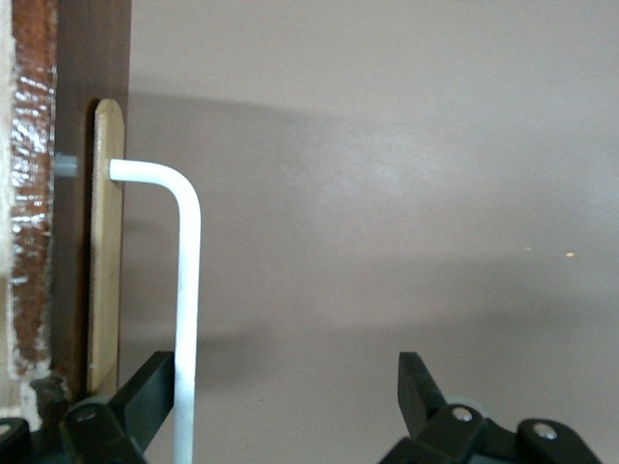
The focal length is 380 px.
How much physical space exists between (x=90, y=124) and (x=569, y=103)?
392 mm

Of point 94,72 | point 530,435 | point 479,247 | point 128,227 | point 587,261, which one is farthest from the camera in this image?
point 587,261

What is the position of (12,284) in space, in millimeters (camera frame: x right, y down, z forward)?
(-81, 13, 100)

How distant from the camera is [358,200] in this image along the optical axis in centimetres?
30.4

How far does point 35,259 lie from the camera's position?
0.101 m

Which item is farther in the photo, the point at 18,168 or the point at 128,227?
the point at 128,227

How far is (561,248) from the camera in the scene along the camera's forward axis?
1.146ft

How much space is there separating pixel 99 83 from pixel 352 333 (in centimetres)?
24.5

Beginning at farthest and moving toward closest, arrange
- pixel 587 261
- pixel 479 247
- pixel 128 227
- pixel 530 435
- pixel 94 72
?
pixel 587 261 > pixel 479 247 > pixel 128 227 > pixel 94 72 > pixel 530 435

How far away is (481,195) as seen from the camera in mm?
329

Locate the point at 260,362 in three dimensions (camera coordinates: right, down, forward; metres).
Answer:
(-0.040, 0.099, 0.292)

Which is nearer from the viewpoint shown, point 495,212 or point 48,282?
point 48,282

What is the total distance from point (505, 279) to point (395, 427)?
0.163m

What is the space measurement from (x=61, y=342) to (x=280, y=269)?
0.621 feet

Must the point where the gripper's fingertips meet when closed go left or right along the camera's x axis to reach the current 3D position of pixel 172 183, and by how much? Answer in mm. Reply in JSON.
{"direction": "left", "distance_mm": 39}

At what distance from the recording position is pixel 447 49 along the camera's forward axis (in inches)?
12.47

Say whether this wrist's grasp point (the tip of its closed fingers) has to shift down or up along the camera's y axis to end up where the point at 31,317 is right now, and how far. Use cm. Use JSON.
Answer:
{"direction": "up", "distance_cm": 4.0}

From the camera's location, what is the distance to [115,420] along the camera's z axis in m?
0.103

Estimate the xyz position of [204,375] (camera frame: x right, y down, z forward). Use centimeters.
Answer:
(-8.2, 10.6, 28.3)

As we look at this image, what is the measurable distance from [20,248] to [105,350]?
0.055 m

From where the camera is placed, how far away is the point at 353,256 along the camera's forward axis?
0.306m

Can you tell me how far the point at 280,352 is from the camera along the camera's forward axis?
0.969ft

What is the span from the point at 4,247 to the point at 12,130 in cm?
3.1

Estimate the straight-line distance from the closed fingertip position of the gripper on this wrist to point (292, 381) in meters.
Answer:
0.144

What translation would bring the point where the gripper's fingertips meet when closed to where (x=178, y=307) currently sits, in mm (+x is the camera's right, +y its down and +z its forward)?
(-37, -37, -33)

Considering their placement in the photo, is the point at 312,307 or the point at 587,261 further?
the point at 587,261

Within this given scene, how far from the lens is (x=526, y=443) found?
0.316 ft
